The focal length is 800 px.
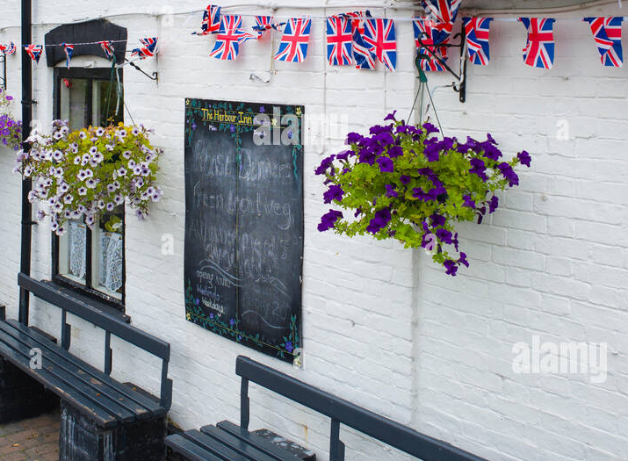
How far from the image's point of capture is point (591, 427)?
3682mm

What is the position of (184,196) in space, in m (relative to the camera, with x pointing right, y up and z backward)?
(-0.96, 0.26, -5.90)

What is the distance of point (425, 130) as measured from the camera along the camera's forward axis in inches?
154

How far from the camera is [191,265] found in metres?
5.86

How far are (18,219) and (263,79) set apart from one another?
4140mm

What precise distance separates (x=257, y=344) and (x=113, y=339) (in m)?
2.04

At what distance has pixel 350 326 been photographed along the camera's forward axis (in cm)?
471

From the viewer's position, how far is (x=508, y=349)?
3.96 m

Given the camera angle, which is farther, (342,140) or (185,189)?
(185,189)

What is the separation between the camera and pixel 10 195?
825cm

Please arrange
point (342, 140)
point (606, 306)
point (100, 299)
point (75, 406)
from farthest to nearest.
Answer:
point (100, 299) → point (75, 406) → point (342, 140) → point (606, 306)

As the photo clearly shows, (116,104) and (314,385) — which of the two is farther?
(116,104)

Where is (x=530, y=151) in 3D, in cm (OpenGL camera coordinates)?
(103, 38, -380)

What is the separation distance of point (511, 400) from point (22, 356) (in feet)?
14.2

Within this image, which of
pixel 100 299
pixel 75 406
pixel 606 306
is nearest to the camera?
pixel 606 306

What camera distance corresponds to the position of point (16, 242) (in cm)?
822

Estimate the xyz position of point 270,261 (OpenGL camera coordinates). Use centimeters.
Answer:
(-28, -20, -518)

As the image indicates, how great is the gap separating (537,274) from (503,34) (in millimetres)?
1169

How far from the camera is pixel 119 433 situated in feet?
18.6

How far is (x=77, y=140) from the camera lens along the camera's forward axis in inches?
233

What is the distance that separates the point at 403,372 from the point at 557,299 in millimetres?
1033

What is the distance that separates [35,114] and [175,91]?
8.41 ft

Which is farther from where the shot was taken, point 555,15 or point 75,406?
point 75,406
